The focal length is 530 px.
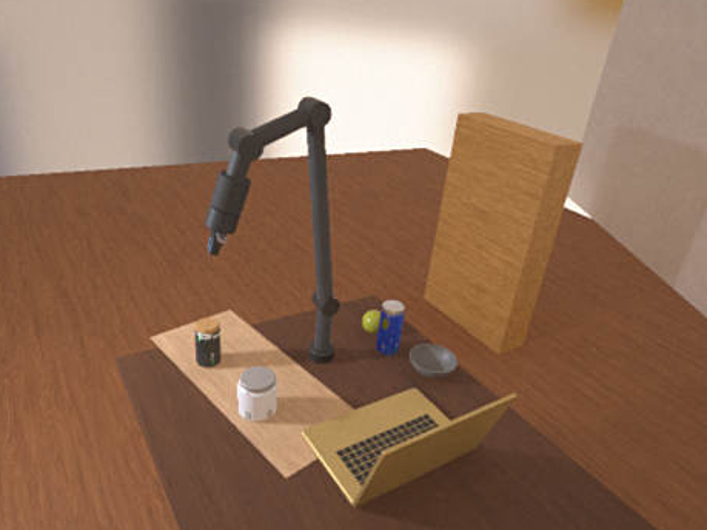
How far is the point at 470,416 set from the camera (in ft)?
3.328

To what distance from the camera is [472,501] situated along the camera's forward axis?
3.574 feet

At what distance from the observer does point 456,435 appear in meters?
1.056

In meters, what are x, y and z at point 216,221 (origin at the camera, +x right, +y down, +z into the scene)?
(-0.284, -0.091, 1.104)

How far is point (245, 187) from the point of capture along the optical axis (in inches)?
43.04

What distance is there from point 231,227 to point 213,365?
44.9 centimetres

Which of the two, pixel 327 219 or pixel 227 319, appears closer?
pixel 327 219

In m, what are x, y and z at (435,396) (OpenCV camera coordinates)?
(0.214, 0.345, 1.375)

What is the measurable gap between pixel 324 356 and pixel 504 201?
1.785 meters

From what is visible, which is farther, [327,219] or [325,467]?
[327,219]

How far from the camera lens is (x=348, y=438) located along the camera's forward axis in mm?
1198

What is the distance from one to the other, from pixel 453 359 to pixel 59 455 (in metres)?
1.709

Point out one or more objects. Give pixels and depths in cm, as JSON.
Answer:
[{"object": "jar", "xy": [390, 327], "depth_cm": 146.7}, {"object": "bowl", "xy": [433, 359], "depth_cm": 150.5}, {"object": "laptop", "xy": [388, 426], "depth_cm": 124.5}]

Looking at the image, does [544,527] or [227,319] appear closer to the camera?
[544,527]

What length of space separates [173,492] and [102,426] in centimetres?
149.9

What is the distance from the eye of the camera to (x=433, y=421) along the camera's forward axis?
1272 millimetres

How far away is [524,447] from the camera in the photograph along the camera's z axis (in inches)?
48.87

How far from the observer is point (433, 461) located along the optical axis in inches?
43.59
